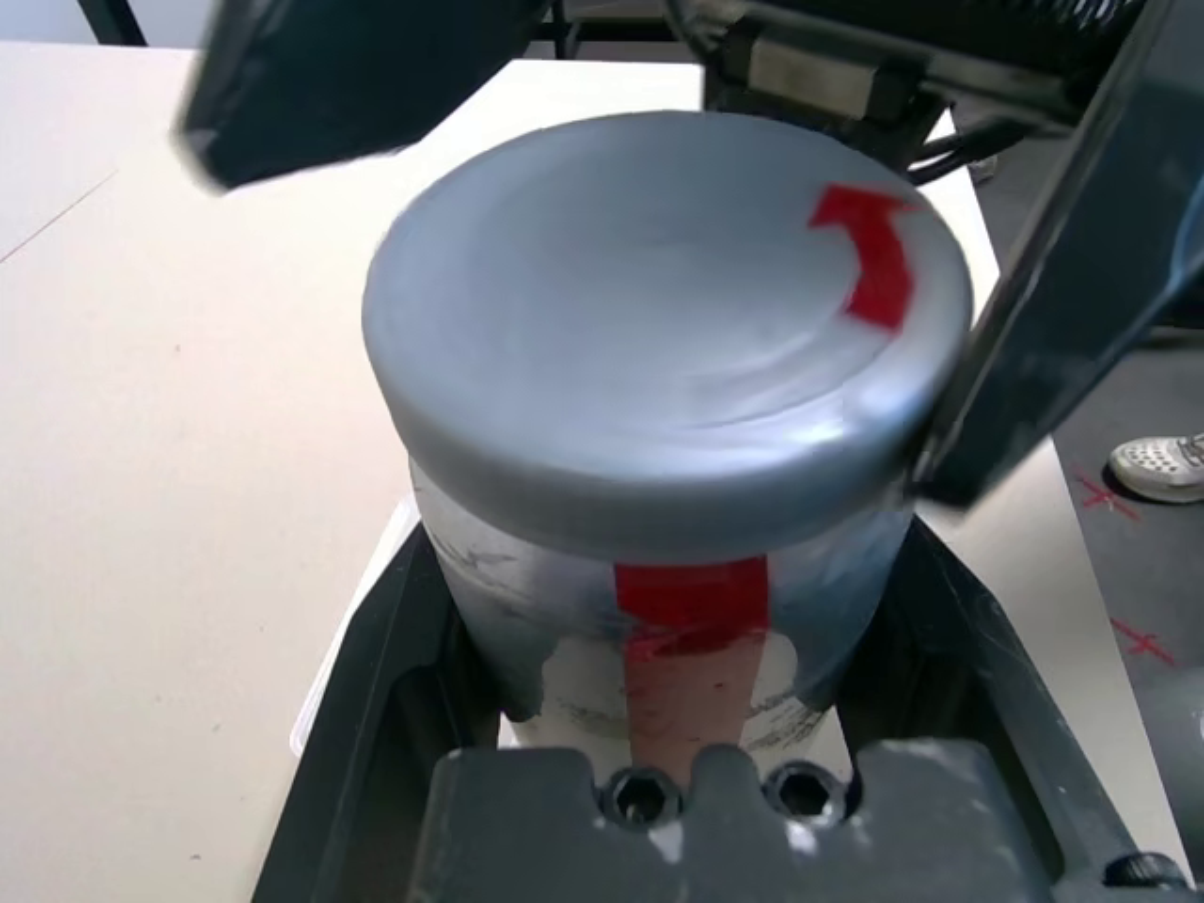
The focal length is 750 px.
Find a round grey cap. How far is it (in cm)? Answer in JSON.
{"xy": [666, 337], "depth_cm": 6.8}
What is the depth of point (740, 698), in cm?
8.7
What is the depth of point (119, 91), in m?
0.594
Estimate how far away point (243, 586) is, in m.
0.280
